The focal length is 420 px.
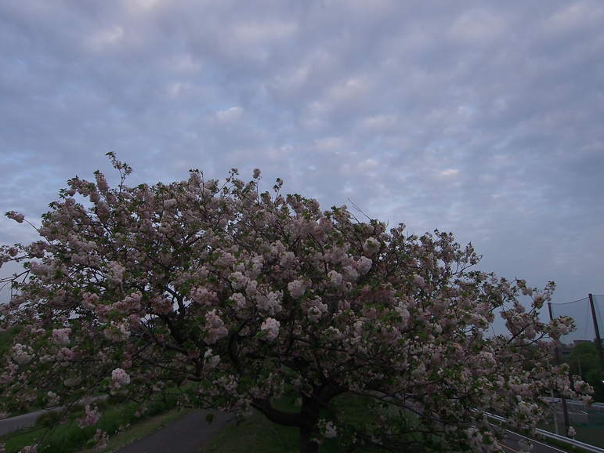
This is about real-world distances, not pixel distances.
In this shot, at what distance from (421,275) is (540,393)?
250cm

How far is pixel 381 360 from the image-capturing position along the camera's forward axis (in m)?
5.29

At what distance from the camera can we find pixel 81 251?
604 centimetres

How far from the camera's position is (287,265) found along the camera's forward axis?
18.4ft

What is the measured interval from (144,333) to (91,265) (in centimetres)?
143

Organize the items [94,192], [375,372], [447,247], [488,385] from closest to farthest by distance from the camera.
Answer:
1. [488,385]
2. [375,372]
3. [94,192]
4. [447,247]

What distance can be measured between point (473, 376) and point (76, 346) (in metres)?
4.89

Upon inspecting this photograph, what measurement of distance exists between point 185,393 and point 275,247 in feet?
8.21

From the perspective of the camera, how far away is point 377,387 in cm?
593

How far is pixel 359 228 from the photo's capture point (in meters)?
6.36

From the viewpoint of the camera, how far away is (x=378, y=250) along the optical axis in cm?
629

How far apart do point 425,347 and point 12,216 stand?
6.51m

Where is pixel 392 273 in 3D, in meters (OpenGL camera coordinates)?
(1.55, -0.82, -7.08)

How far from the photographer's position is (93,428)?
17.6 metres

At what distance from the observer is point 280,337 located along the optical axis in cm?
589

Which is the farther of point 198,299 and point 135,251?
point 135,251

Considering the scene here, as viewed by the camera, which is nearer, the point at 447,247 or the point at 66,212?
the point at 66,212

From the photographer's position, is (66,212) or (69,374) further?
(66,212)

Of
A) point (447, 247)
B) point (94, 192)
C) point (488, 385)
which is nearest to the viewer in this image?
point (488, 385)

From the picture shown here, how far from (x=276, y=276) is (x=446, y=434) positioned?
293 centimetres

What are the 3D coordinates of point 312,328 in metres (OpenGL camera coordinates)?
(0.16, -1.39, -5.64)

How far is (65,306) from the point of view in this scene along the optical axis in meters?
5.82

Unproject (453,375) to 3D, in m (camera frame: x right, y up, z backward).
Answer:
(1.71, -1.68, -4.62)
